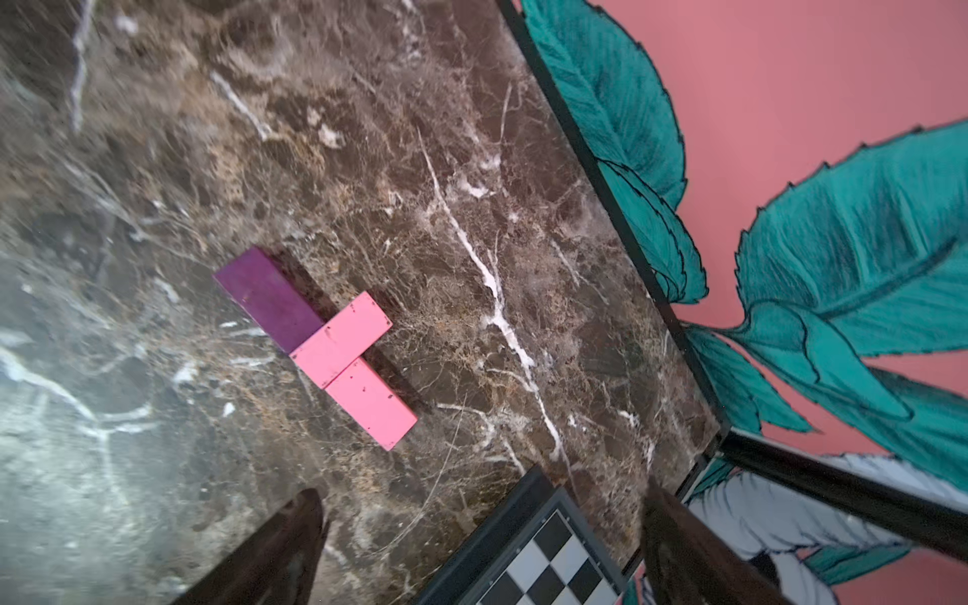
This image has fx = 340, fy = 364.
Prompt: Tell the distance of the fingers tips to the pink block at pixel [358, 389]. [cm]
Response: 15.9 cm

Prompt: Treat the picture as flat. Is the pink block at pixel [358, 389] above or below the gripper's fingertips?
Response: above

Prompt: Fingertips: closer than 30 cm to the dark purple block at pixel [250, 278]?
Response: yes

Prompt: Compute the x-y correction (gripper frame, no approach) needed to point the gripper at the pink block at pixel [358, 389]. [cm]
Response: left: 8.4 cm, then down: 6.0 cm

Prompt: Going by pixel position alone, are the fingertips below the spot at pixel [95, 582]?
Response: no

